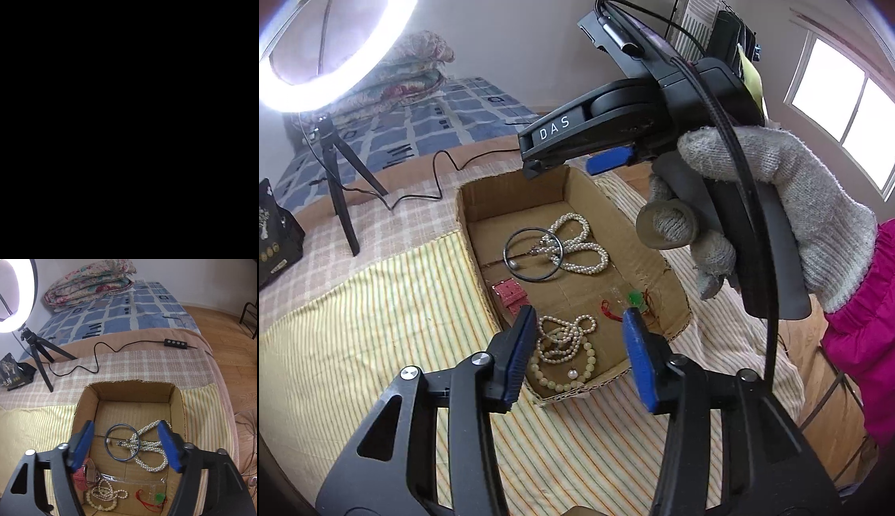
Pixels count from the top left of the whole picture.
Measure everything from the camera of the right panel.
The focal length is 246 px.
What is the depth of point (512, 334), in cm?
9.3
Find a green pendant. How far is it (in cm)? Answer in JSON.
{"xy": [631, 297], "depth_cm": 26.9}
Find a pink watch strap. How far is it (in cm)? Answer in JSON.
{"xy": [509, 296], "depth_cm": 18.8}
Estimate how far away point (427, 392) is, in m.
0.06
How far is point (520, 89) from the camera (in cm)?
135.2
